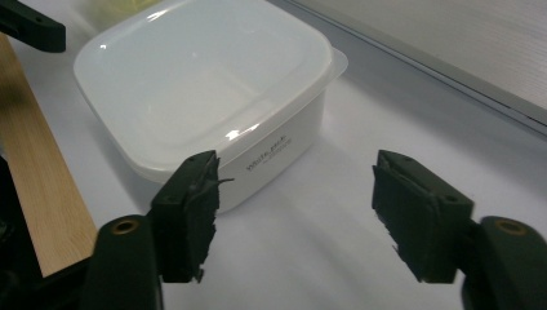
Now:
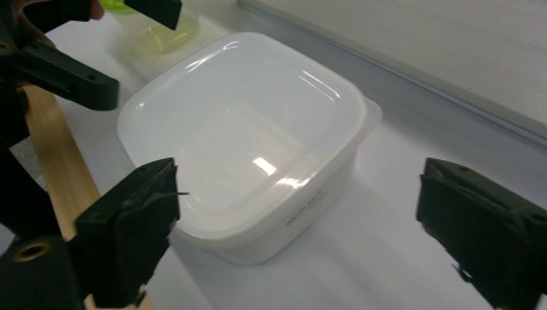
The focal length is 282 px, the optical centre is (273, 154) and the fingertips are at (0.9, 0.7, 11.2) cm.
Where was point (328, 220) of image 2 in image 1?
[292, 175]
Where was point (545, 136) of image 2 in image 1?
[501, 101]
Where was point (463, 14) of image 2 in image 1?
out of view
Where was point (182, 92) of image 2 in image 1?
[144, 39]
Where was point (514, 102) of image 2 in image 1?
[476, 69]
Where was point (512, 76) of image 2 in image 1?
[476, 46]
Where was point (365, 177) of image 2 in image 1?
[333, 136]
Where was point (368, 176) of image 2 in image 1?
[336, 135]
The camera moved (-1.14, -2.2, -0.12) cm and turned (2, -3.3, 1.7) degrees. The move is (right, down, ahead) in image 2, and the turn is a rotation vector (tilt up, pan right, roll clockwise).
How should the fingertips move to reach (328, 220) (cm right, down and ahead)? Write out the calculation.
In image 1: (292, 175)
Lens distortion: small
Without the rotation = (292, 175) rotated by (-2, 3.3, -1.7) degrees = (309, 184)
Parallax in y = 184 - 220 = -36 px
Pixels from centre = 184 - 154 = 30 px
Depth = (focal length * move down - pixels from centre * move ahead) / parallax = (282 * (-2.2) - 30 * (-0.12)) / (-36) = (-620.4 - (-3.6)) / (-36) = -616.8 / (-36) = 17.1 cm
Right of the camera = (x - centre x) * depth / focal length = (328 - 273) * 17.1 / 282 = 3.3 cm
Down from the camera = (y - centre y) * depth / focal length = (220 - 154) * 17.1 / 282 = 4.0 cm
Offset = (right, down, depth) - fingertips = (3.3, 4.0, 17.1) - (0.9, 0.7, 11.2) = (2.4, 3.3, 5.9) cm
Between the fingers? no
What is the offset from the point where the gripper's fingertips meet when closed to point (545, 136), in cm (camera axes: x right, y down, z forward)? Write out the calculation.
In image 1: (501, 101)
Lens distortion: small
Without the rotation = (501, 101) rotated by (-2, 3.3, -1.7) degrees = (526, 101)
Parallax in y = 101 - 136 = -35 px
Pixels from centre = 101 - 154 = -53 px
Depth = (focal length * move down - pixels from centre * move ahead) / parallax = (282 * (-2.2) - (-53) * (-0.12)) / (-35) = (-620.4 - 6.36) / (-35) = -626.76 / (-35) = 17.9 cm
Right of the camera ≈ 17.5 cm
Down from the camera ≈ -1.2 cm
Offset = (right, down, depth) - fingertips = (17.5, -1.2, 17.9) - (0.9, 0.7, 11.2) = (16.6, -1.9, 6.7) cm
Between the fingers? no
